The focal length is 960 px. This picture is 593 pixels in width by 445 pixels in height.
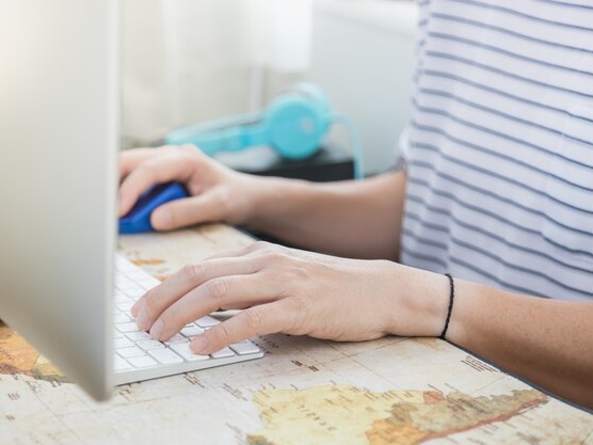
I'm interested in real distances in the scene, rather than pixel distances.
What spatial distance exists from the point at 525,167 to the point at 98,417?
0.66 metres

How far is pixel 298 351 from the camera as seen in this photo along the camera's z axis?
2.78 feet

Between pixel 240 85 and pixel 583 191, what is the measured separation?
1.18 meters

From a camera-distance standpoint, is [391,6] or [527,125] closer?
[527,125]

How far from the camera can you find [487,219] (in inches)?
48.9

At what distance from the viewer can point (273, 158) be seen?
157 centimetres

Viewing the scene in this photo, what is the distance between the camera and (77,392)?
75 centimetres

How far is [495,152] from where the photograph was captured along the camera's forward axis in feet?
4.00

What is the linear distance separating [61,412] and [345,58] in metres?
1.47

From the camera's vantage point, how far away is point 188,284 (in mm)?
836

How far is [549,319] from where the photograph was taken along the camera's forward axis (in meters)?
0.91

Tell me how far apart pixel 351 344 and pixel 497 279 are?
420 millimetres

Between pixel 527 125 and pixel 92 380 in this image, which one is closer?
pixel 92 380

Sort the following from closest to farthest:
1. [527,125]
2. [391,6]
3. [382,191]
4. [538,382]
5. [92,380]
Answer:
[92,380], [538,382], [527,125], [382,191], [391,6]

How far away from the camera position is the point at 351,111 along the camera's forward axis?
208 cm

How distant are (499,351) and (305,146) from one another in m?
0.72

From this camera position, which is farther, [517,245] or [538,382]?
[517,245]

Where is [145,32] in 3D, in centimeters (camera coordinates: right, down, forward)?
(-31, -39, 197)

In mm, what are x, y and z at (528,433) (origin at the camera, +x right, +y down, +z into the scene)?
(177, 161, 731)

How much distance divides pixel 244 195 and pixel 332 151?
0.44 m

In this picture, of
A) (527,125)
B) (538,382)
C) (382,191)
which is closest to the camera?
(538,382)

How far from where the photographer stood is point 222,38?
2047 mm

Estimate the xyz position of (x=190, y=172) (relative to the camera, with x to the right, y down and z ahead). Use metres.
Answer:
(-0.13, -0.06, 1.21)
